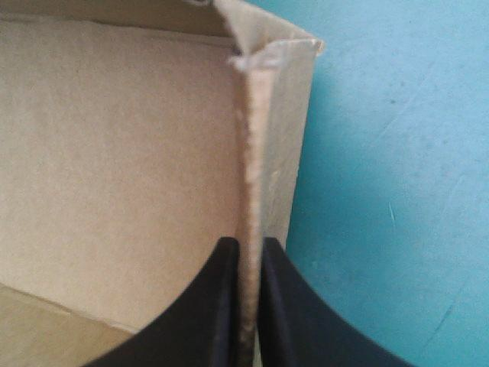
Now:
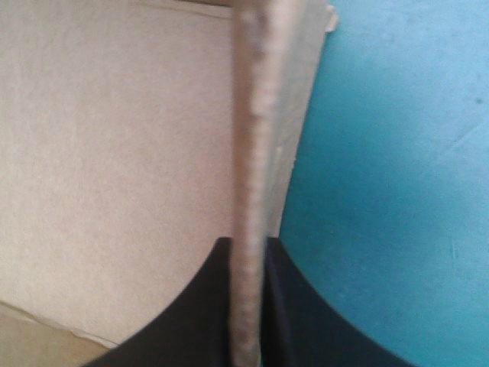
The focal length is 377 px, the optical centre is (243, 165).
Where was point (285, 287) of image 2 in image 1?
on the gripper
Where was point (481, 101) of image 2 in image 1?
[394, 101]
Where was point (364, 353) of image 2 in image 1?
on the gripper
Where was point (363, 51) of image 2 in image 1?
[311, 75]
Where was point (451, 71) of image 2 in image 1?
[371, 83]
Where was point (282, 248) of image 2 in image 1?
on the gripper
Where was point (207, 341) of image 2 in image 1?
on the gripper
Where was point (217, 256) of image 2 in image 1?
on the gripper
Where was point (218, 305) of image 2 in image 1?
on the gripper
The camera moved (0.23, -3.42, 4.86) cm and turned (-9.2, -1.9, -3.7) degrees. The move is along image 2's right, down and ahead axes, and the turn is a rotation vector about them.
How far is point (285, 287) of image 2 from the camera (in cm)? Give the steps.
In image 1: it moves with the camera, so can't triangulate
Estimated depth ≈ 8.8 cm
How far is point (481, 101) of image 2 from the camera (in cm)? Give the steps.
In image 1: (394, 101)
Lens distortion: small
With the camera's turn undone = (394, 101) rotated by (9.2, 1.9, 3.7) degrees = (421, 46)
Disparity in x = 421 - 481 = -60 px
Pixels from centre = 421 - 243 = 178 px
Depth = (focal length * move right - pixels from centre * move ahead) / disparity = (377 * 0.23 - 178 * 4.86) / (-60) = (86.71 - 865.08) / (-60) = -778.37 / (-60) = 13.0 cm
